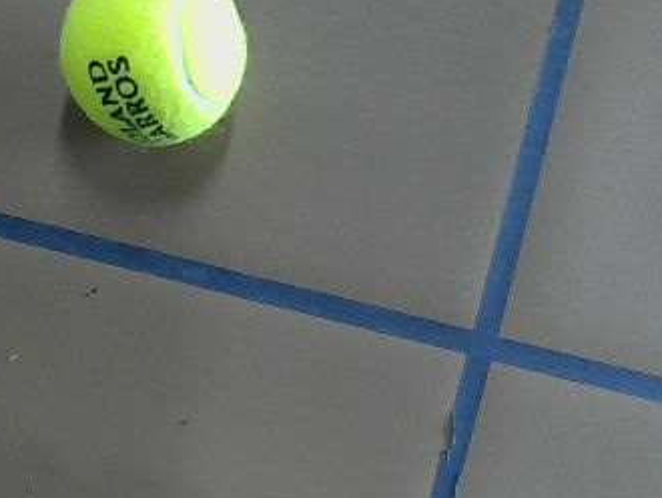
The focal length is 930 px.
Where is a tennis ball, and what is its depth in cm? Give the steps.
Location: (153, 35)
Endpoints: (62, 26), (241, 71)
Apparent size = √((241 − 62)² + (71 − 26)²) = 185 px
Real size ≈ 6.5 cm
Distance = focal length × real size / apparent size = 930 × 6.5 / 185 = 32.7 cm
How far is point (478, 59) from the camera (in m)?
0.376
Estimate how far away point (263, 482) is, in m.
0.376
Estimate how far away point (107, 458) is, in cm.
37.8
